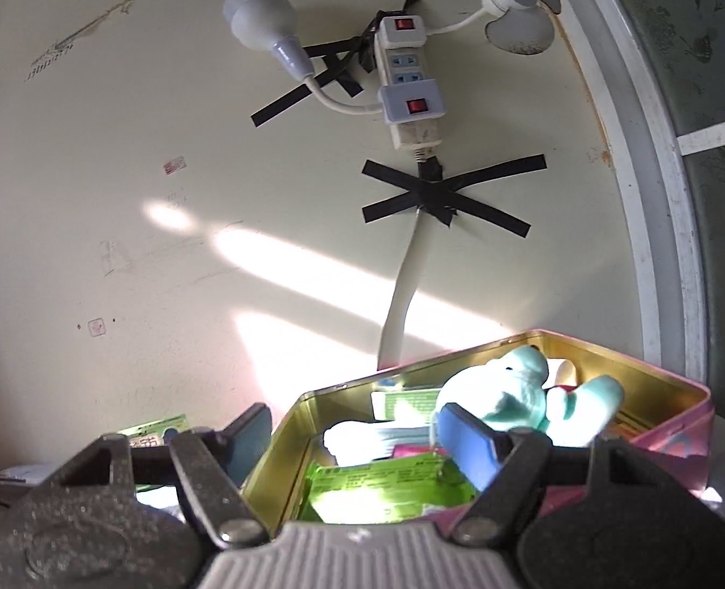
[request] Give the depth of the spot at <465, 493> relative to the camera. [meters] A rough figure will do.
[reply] 0.21 m
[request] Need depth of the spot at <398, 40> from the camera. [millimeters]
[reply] 368 mm
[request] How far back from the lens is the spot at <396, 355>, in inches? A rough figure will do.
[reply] 18 in
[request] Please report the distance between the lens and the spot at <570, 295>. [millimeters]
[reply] 451 mm
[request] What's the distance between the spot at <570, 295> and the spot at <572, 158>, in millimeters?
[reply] 173 mm
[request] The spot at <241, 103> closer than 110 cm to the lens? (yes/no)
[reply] yes
